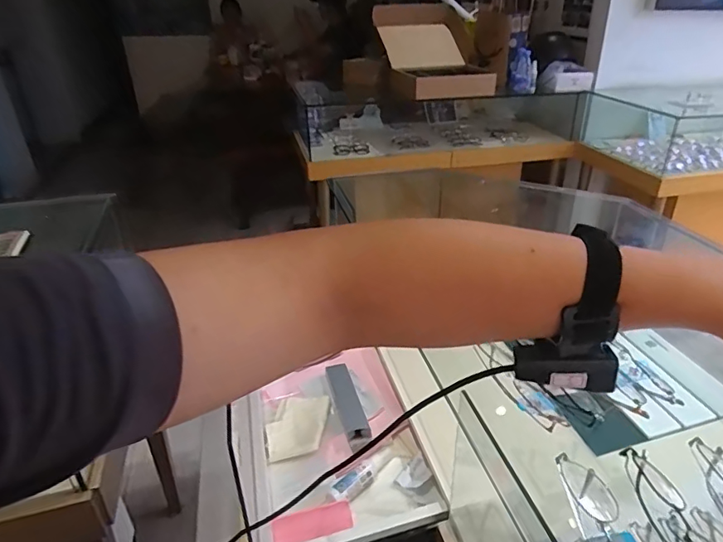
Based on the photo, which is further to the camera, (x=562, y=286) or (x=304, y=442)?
(x=304, y=442)

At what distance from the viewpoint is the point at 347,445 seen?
0.768 meters

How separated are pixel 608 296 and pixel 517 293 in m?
0.056

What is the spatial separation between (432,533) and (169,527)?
1.046 meters

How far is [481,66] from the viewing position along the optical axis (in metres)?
2.152

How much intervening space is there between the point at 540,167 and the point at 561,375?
6.801ft

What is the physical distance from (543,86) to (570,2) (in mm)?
493

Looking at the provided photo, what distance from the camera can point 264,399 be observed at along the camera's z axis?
0.873 m

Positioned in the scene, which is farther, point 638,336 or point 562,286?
point 638,336

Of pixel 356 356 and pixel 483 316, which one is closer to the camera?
pixel 483 316

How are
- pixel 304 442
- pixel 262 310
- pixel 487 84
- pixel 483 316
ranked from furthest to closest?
1. pixel 487 84
2. pixel 304 442
3. pixel 483 316
4. pixel 262 310

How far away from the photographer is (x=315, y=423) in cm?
81.6

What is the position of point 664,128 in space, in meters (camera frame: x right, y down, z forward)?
(1.326, -0.627, 2.060)

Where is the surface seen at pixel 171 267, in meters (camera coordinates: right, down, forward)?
(-0.101, -0.002, 0.275)

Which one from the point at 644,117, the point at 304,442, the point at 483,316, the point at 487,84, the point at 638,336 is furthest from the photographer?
the point at 644,117

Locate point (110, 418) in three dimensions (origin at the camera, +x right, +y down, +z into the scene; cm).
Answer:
(-11.6, 6.9, 24.3)

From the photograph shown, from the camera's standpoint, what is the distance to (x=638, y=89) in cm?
208.0

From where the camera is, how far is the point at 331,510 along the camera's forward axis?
2.153 feet

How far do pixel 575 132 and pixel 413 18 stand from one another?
0.877 m

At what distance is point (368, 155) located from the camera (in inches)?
80.24

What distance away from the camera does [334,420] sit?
2.643 feet

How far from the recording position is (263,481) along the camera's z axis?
0.763 m

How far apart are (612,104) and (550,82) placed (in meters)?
0.348
